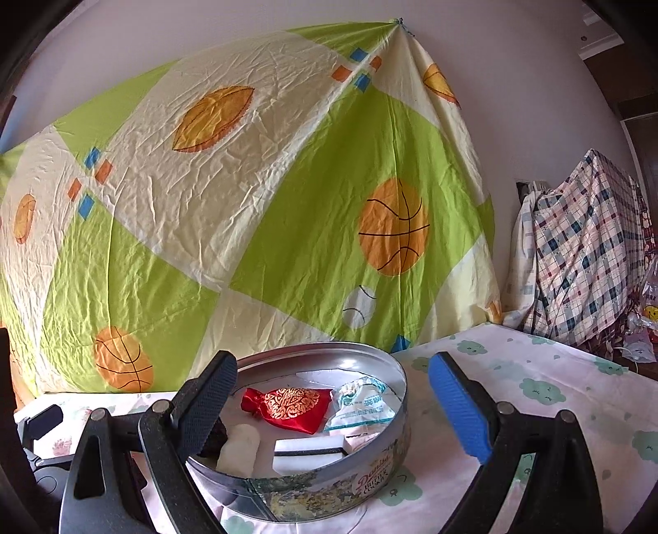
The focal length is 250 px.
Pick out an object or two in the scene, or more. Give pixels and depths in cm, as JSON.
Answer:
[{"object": "cookie tin", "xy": [329, 489], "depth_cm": 13.2}]

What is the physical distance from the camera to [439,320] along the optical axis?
1.459 ft

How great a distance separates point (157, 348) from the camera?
34.8cm

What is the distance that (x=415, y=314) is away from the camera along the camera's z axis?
0.434 meters

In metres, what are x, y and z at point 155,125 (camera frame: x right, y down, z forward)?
(-0.310, -0.277, 0.296)

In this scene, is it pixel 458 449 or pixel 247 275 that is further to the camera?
pixel 247 275

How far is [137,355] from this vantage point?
337 mm

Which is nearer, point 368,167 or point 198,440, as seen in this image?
point 198,440

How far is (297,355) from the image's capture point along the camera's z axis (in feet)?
1.268

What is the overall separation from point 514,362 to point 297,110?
523 millimetres

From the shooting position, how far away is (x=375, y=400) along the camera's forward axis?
0.212 meters

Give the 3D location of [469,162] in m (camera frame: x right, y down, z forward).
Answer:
(0.268, -0.234, 0.398)

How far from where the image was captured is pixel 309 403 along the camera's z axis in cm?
26.6

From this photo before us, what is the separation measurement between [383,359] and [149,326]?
37.1cm

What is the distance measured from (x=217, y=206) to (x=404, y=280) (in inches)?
12.96

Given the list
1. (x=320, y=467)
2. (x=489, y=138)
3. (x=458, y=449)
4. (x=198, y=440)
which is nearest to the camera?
(x=198, y=440)

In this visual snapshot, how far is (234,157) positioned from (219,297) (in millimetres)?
220

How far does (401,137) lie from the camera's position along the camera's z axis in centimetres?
39.2
